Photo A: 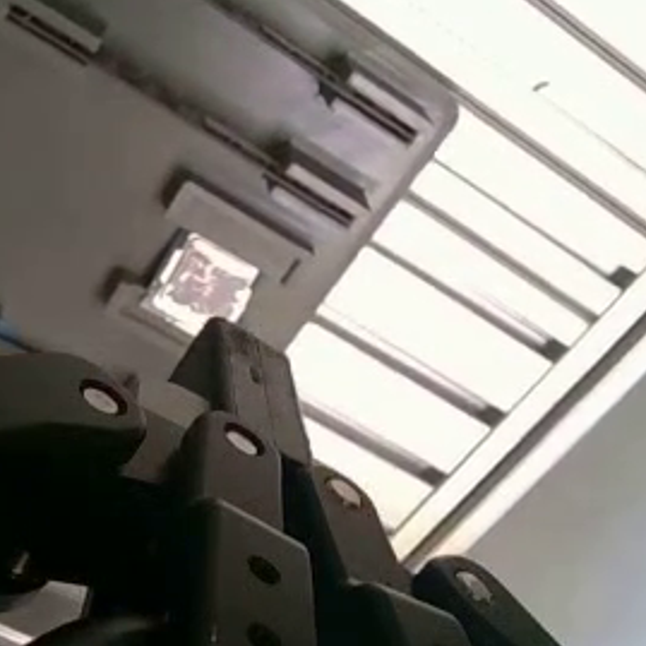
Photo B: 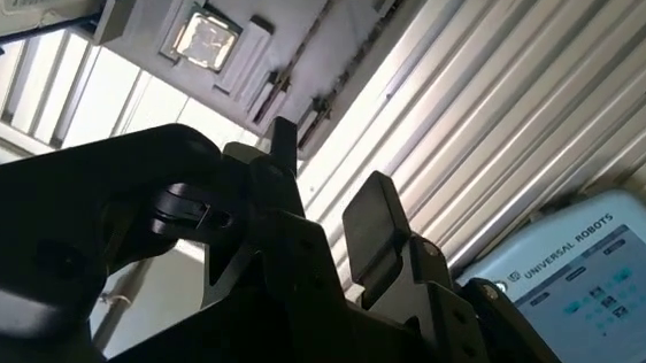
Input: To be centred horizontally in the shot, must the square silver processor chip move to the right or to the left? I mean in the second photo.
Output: right
